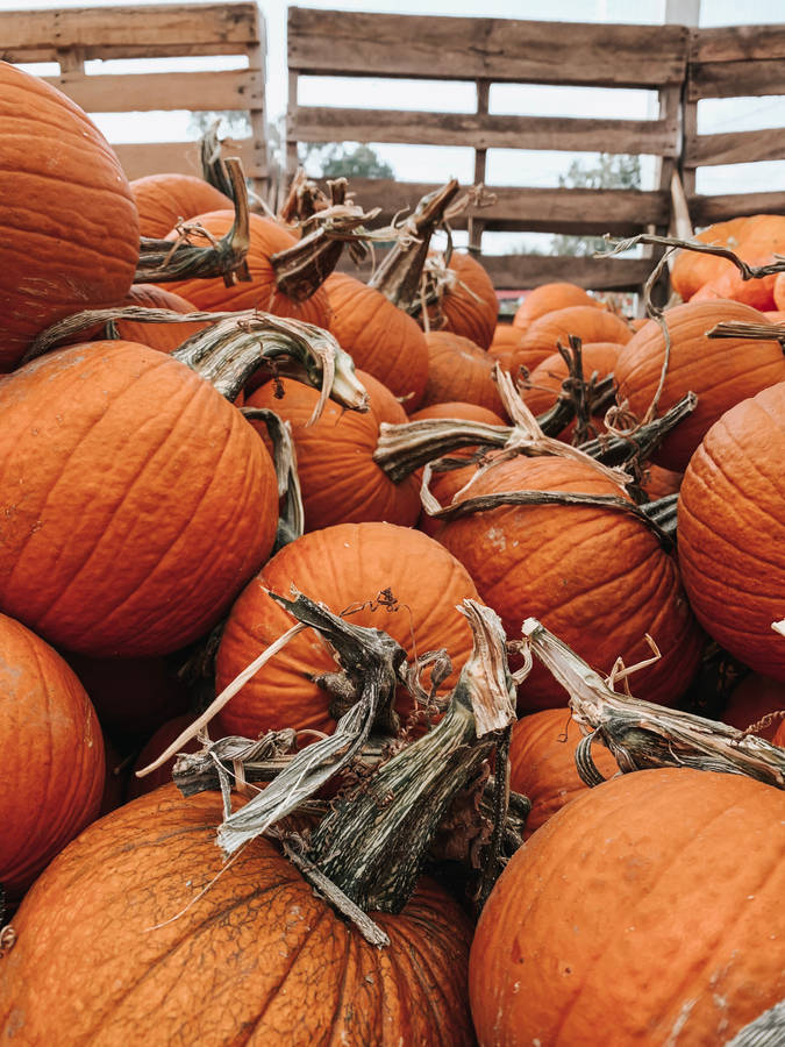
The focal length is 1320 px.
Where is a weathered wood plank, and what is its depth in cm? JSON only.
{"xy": [484, 49], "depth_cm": 332.2}
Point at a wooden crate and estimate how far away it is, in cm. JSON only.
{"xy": [486, 129], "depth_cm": 334.0}
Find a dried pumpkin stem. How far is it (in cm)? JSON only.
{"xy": [201, 256], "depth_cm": 156.0}
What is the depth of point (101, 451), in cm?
134.9
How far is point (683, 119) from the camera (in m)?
3.347
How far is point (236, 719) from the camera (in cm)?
135.6
